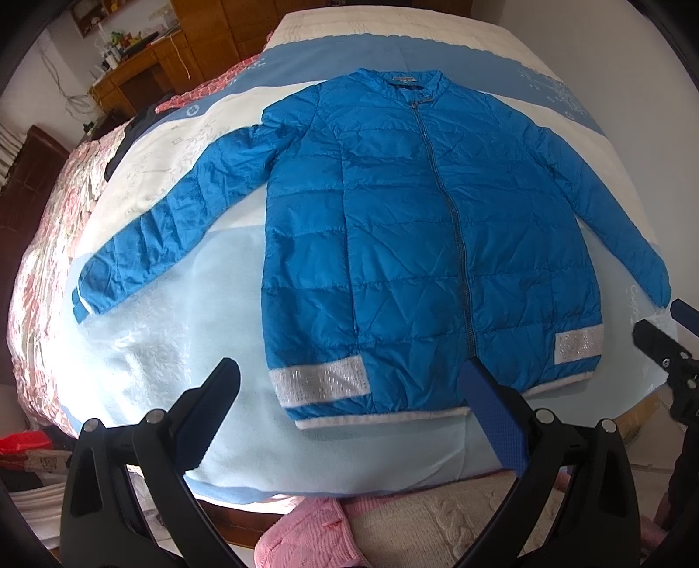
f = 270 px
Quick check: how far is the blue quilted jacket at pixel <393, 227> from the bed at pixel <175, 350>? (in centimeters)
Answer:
approx 30.5 centimeters
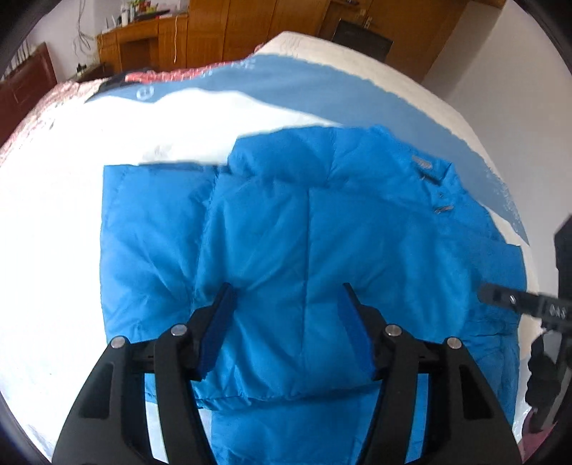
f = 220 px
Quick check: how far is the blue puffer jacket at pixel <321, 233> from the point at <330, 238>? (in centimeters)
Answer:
approx 0.7 centimeters
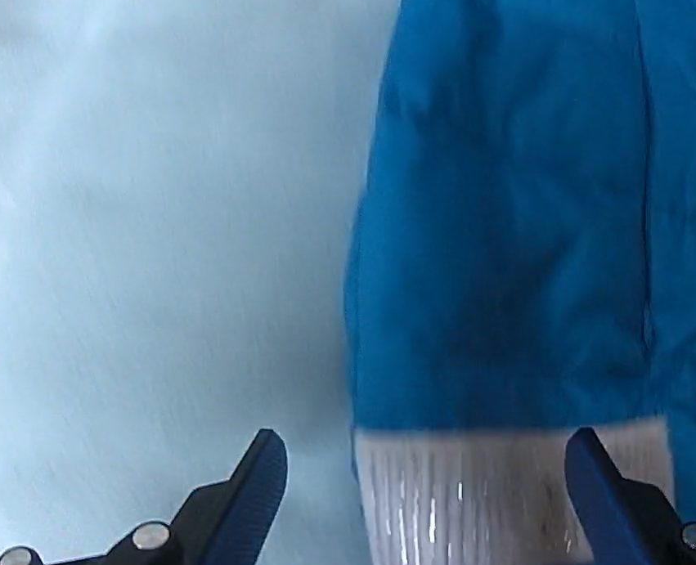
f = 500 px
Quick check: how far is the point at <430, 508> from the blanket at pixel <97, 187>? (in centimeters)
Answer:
approx 13.4 centimeters
